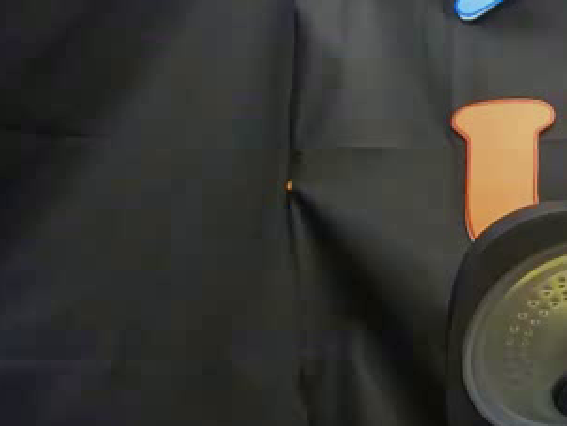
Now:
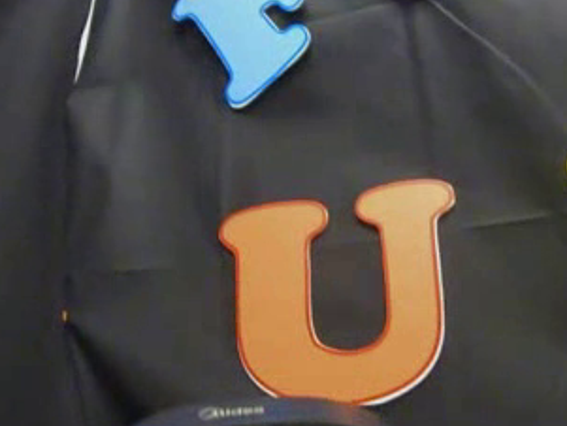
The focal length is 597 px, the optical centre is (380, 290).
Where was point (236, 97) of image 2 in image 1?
[466, 10]
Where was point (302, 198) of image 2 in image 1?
[531, 98]
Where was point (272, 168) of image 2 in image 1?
[500, 72]
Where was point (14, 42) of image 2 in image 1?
out of view
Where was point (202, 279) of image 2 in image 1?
[432, 160]
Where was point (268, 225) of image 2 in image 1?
[498, 117]
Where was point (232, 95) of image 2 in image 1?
[462, 8]
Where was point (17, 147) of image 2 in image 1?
[252, 35]
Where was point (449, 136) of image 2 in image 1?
out of view
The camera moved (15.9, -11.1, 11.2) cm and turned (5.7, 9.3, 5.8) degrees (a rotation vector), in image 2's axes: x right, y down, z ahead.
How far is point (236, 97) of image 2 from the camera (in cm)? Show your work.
In image 1: (466, 10)
Lens distortion: too large to triangulate
Depth ~ 82.5 cm
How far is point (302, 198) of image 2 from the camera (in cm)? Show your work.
In image 1: (531, 98)
Lens distortion: too large to triangulate
Depth ~ 76.9 cm
